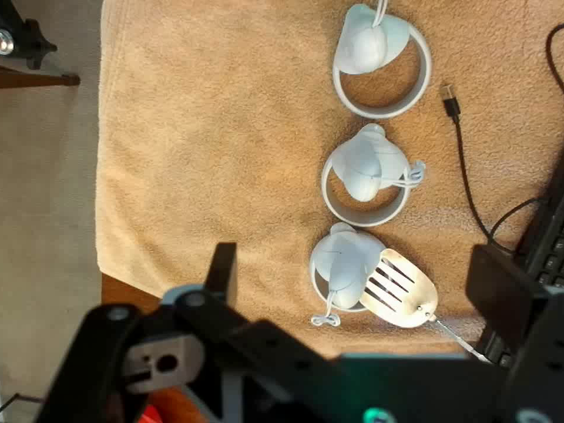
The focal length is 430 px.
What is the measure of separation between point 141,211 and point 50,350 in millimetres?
1393

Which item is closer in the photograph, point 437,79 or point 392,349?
point 437,79

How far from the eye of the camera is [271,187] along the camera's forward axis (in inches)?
18.77

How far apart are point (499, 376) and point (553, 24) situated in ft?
1.318

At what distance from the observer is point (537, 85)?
0.399 meters

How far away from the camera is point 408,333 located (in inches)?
19.70

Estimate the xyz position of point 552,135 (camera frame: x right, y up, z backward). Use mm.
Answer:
(251, 71, -409)

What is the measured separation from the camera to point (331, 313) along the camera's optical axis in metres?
0.508

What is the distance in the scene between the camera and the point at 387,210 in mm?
449

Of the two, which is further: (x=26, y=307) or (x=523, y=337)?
(x=26, y=307)

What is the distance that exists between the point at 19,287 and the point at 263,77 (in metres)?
1.508

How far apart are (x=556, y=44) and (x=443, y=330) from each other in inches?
11.91

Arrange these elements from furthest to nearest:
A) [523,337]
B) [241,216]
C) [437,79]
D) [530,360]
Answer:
[241,216]
[437,79]
[523,337]
[530,360]

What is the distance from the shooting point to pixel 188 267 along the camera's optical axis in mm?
531

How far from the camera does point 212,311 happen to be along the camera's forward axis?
110mm

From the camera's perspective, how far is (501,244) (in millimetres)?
450

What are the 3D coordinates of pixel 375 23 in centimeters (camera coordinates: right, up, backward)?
(8.1, 16.5, -38.0)

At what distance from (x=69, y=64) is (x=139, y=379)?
1.357 metres

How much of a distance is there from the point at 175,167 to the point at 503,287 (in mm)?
410

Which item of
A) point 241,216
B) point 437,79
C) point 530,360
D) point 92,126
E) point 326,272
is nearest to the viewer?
point 530,360

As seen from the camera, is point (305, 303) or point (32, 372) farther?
point (32, 372)

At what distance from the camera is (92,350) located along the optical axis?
9.3cm

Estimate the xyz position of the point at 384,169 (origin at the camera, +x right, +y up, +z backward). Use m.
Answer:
(0.096, 0.040, -0.410)
